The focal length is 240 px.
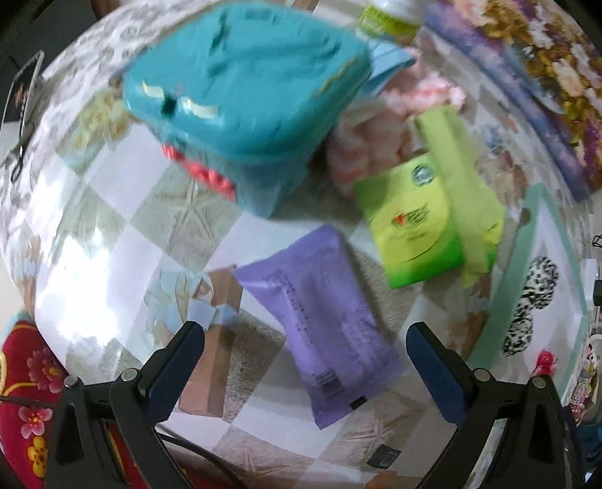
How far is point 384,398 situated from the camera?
0.420 feet

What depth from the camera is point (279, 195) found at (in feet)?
0.35

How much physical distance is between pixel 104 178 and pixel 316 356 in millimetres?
178

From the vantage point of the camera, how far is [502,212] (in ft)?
0.47

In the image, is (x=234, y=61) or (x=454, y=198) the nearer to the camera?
(x=234, y=61)

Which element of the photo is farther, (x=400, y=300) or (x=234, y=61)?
(x=400, y=300)

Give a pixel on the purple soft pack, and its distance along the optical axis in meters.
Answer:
[324, 323], 0.113 meters

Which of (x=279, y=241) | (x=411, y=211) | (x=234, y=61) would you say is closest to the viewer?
(x=234, y=61)

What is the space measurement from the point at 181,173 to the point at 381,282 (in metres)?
0.14

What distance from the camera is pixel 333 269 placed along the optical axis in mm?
127

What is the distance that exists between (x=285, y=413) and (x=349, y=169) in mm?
145

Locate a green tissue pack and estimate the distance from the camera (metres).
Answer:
(414, 229), 0.114 metres

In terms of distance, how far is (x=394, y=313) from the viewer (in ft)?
0.46

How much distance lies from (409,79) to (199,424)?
29.4 centimetres

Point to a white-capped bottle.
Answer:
(394, 7)

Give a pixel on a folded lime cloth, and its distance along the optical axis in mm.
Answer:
(461,174), 114 mm

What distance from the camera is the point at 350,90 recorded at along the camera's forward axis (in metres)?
0.07

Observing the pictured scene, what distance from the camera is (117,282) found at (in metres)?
0.12

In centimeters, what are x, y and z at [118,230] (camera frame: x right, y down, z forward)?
(-11.8, -1.0, 12.2)

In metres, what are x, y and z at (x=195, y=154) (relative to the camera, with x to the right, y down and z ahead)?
(-0.038, -0.032, 0.076)

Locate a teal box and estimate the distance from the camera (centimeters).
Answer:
(245,91), 5.5 centimeters

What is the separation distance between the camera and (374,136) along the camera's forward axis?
133mm
